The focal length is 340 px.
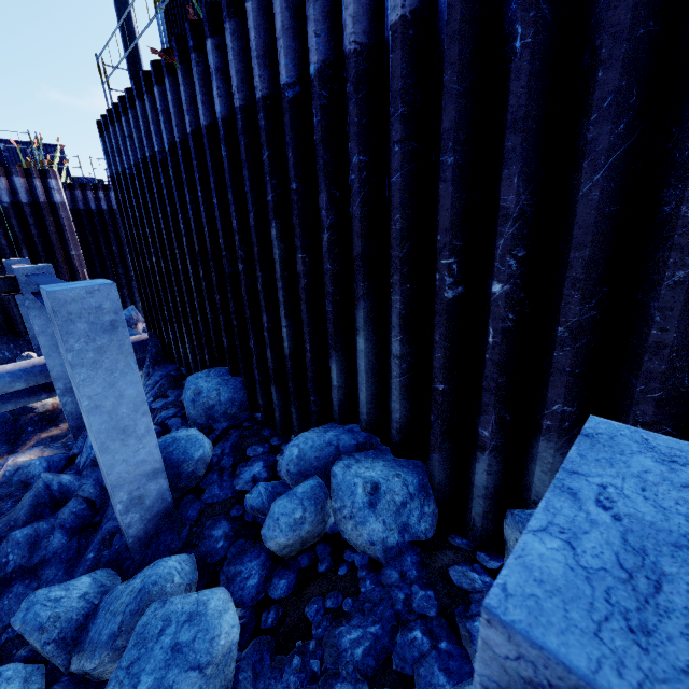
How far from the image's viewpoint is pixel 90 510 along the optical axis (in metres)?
5.88

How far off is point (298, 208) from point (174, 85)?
3.57 meters

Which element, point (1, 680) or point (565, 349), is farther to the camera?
point (1, 680)

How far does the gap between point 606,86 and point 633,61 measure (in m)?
0.15

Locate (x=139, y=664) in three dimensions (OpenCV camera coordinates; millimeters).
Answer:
(-1610, 2515, 2705)

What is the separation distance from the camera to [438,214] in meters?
2.90

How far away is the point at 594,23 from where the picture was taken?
6.56ft

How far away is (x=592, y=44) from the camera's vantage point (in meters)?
2.02

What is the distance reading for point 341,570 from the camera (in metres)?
3.43

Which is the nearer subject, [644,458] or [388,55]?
[644,458]

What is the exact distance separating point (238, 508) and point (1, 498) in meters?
5.48

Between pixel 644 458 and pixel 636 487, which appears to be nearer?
pixel 636 487

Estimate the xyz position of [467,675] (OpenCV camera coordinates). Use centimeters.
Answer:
(86, 231, 240)

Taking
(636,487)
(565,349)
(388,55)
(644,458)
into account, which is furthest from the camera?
(388,55)

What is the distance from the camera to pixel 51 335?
739 centimetres

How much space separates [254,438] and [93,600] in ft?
8.84

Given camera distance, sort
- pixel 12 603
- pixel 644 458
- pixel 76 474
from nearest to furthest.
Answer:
pixel 644 458
pixel 12 603
pixel 76 474

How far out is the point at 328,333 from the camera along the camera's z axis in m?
4.32

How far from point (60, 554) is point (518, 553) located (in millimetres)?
7020

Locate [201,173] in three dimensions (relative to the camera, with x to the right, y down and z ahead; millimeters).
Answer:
(-2311, -2765, 5582)

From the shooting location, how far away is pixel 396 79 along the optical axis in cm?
284

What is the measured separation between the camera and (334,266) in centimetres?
400

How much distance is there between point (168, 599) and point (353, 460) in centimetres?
213
